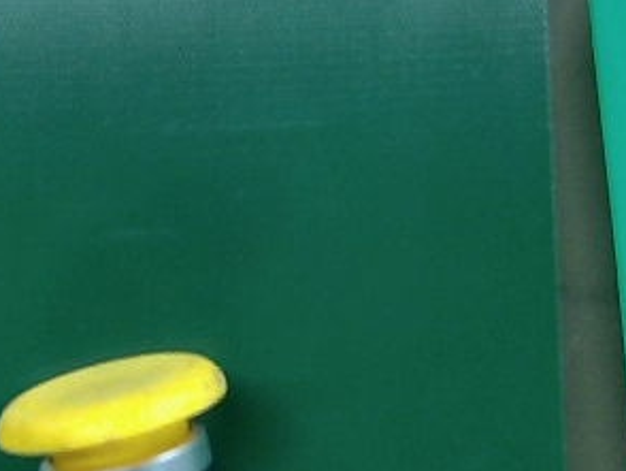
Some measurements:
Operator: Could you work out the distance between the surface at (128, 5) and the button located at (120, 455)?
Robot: 79 millimetres.
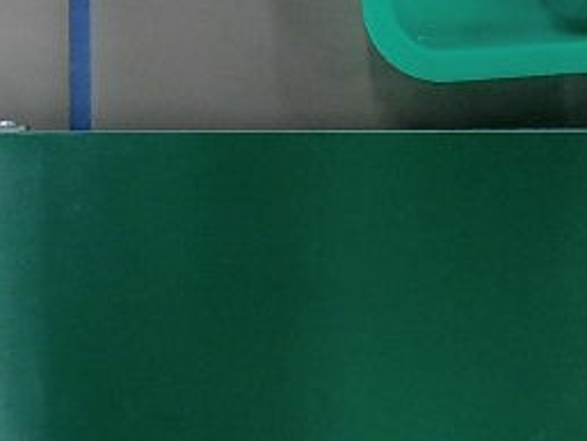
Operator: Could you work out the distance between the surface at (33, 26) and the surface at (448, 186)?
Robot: 206 millimetres.
